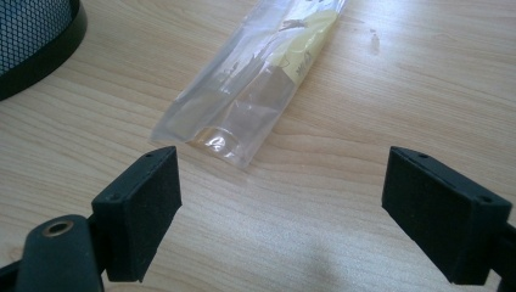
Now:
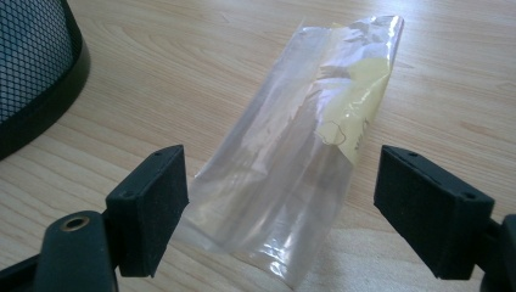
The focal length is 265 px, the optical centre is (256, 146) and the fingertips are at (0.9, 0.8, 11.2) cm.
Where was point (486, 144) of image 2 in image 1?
[413, 78]
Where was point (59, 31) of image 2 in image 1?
out of view
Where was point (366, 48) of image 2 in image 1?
[321, 3]
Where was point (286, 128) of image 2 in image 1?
[248, 64]
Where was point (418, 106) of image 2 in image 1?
[361, 51]
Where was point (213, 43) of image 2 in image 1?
[193, 5]
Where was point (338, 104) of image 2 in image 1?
[289, 43]
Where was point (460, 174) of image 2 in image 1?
[387, 99]
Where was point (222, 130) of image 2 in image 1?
[197, 69]
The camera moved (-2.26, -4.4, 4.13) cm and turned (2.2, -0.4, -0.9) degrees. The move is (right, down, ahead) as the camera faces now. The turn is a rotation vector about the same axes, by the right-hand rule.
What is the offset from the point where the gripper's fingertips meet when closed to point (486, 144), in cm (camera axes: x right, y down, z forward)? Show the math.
Same point in image 1: (413, 78)
Lens distortion: small
Corrected for the turn = (413, 78) rotated by (-2.2, 0.4, 0.9) degrees = (415, 91)
Shift in x = 415 - 486 = -71 px
Pixels from centre = 415 - 256 = 159 px
Depth = (focal length · move right - pixels from centre · move ahead) / shift = (265 · (-2.26) - 159 · 4.13) / (-71) = (-598.9 - 656.67) / (-71) = -1255.57 / (-71) = 17.7 cm
Right of the camera ≈ 15.5 cm
Down from the camera ≈ -0.2 cm
Offset = (right, down, depth) - fingertips = (15.5, -0.2, 17.7) - (0.9, 0.8, 11.2) = (14.6, -1.0, 6.5) cm
Between the fingers? no
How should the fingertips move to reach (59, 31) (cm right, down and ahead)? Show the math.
Same point in image 1: out of view, so can't triangulate
Estimated depth ≈ 18.5 cm
Right of the camera ≈ -14.0 cm
Down from the camera ≈ -8.2 cm
Offset = (right, down, depth) - fingertips = (-14.0, -8.2, 18.5) - (0.9, 0.8, 11.2) = (-14.9, -9.0, 7.3) cm
Between the fingers? no
